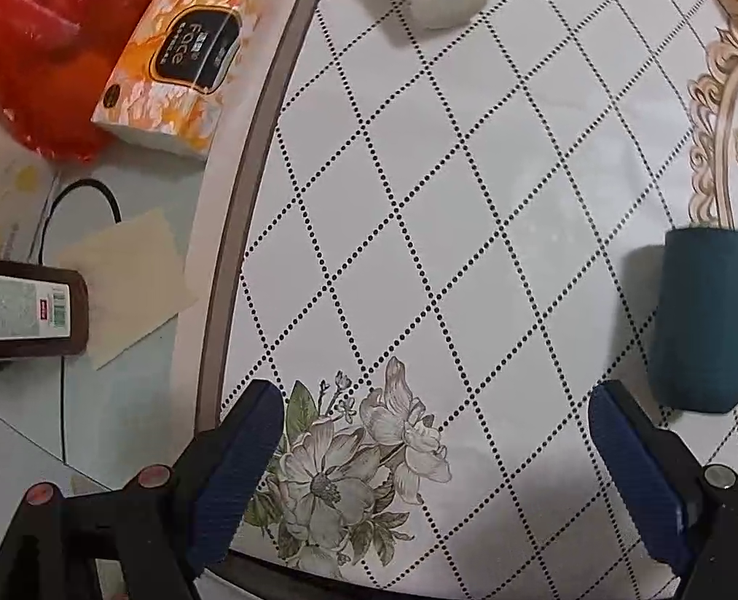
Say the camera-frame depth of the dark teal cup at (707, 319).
7.6 inches.
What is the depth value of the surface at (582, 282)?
10.2 inches.
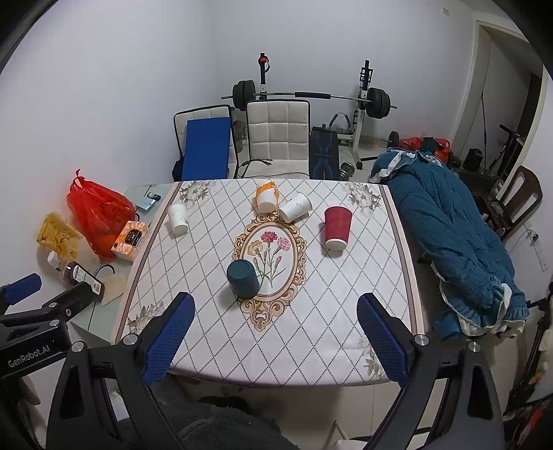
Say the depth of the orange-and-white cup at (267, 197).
26.0 inches.
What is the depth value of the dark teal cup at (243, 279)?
18.0 inches.
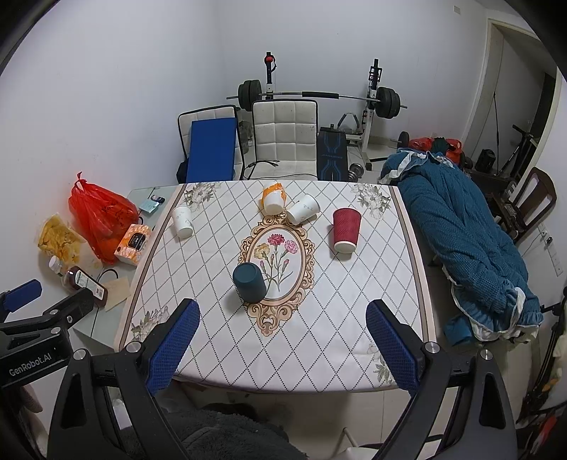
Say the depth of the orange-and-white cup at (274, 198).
26.0 inches.
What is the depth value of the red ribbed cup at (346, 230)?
22.5 inches.
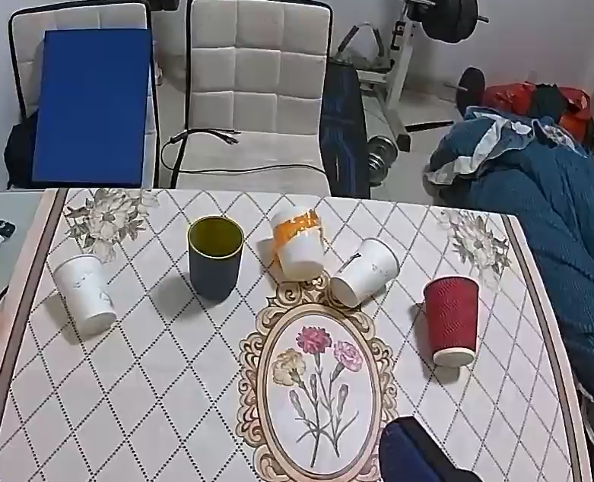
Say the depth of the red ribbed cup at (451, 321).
24.1 inches.
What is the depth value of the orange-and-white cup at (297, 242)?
25.6 inches.
